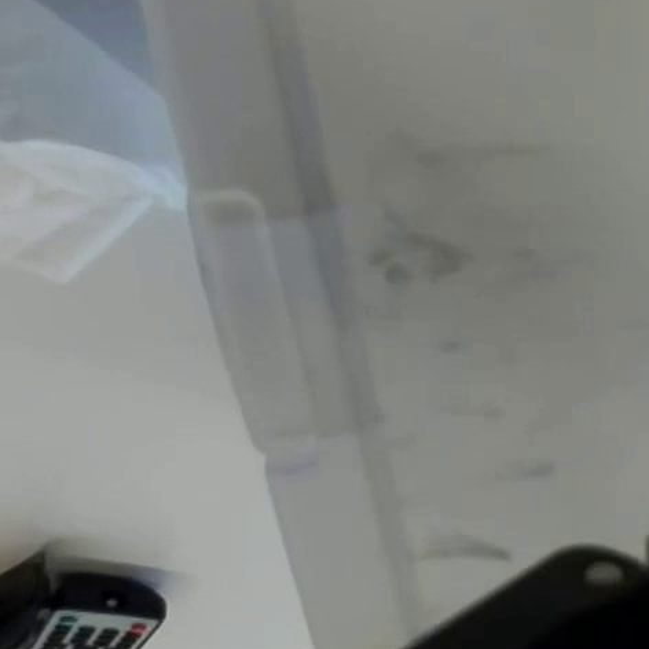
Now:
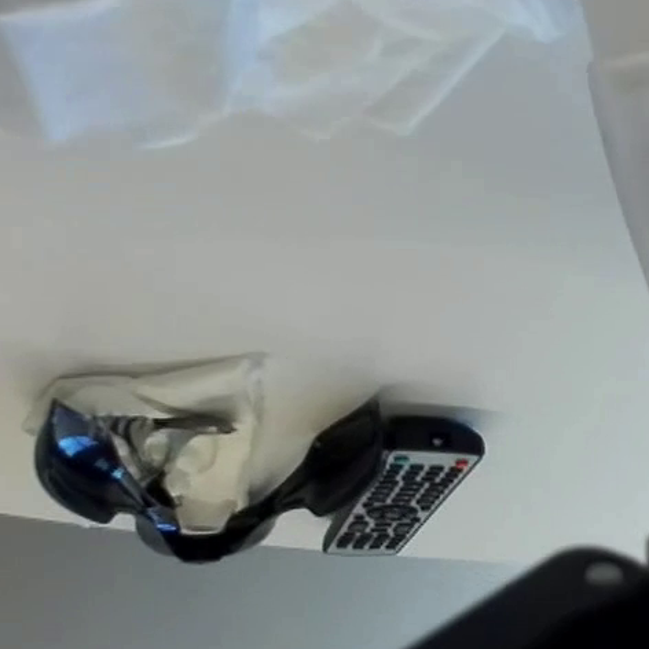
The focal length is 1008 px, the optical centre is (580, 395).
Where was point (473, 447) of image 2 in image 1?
[153, 611]
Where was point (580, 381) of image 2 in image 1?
[271, 543]
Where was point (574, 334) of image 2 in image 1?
[259, 494]
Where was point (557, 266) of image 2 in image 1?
[235, 423]
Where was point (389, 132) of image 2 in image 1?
[44, 277]
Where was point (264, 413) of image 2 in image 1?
out of view
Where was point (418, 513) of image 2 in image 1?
out of view
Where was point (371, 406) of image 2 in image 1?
[37, 560]
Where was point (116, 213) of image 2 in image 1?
out of view
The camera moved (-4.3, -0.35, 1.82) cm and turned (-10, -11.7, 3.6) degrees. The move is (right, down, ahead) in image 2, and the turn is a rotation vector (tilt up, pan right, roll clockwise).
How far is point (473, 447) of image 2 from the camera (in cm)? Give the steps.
Match in image 1: (153, 611)
Lens distortion: small
With the camera's turn undone = (153, 611) rotated by (10, 11.7, -3.6) degrees = (394, 442)
Disparity in x = 394 − 473 = -79 px
Pixels from centre = 394 − 580 = -186 px
Depth = (focal length × move right − pixels from centre × move ahead) ÷ disparity = (1008 × (-4.3) − (-186) × 1.82) ÷ (-79) = (-4334.4 − (-338.52)) ÷ (-79) = -3995.88 ÷ (-79) = 50.6 cm
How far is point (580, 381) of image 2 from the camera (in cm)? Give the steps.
Match in image 1: (271, 543)
Lens distortion: small
With the camera's turn undone = (271, 543) rotated by (10, 11.7, -3.6) degrees = (492, 375)
Disparity in x = 492 − 580 = -88 px
Pixels from centre = 492 − 580 = -88 px
Depth = (focal length × move right − pixels from centre × move ahead) ÷ disparity = (1008 × (-4.3) − (-88) × 1.82) ÷ (-88) = (-4334.4 − (-160.16)) ÷ (-88) = -4174.24 ÷ (-88) = 47.4 cm
